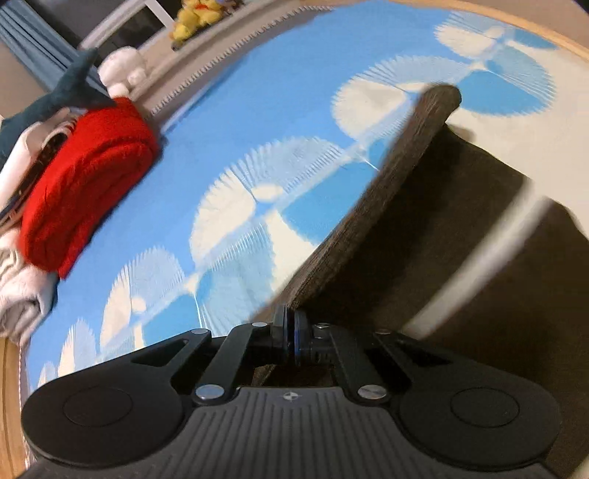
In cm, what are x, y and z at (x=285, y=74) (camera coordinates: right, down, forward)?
(-1.7, -40.6, 55.8)

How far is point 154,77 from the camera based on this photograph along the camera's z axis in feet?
2.928

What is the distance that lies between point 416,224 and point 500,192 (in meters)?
0.111

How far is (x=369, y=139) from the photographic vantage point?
343 mm

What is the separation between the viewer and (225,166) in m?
0.475

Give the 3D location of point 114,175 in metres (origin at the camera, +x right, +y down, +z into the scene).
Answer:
(-0.479, -0.192, 0.614)

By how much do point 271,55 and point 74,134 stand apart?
630 mm

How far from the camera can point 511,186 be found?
0.721 ft

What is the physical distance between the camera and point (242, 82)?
2.134ft

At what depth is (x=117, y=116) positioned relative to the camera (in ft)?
2.044

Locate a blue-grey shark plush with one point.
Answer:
(62,96)

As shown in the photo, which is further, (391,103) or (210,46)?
(210,46)

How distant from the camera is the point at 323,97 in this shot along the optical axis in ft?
1.437

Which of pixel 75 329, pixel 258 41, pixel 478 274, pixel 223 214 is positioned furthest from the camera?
pixel 258 41

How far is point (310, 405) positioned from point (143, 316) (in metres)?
0.440

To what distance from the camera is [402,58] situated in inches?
15.68

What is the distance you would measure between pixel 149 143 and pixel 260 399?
77.4 cm

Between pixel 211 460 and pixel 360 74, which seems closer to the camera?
pixel 211 460
